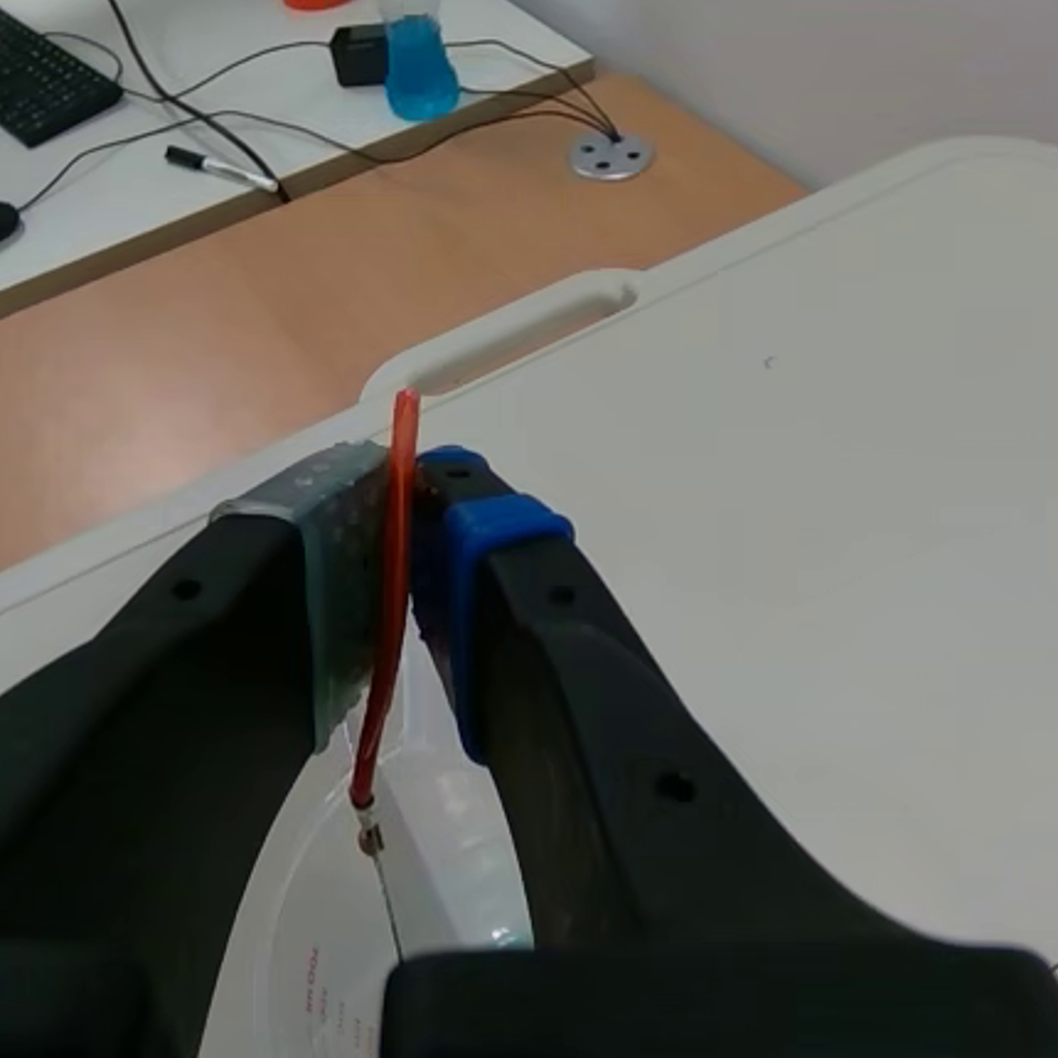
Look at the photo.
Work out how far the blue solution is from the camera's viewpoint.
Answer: Around 88.8 cm
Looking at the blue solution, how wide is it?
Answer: Around 5.7 cm
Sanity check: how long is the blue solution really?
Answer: Around 8.9 cm
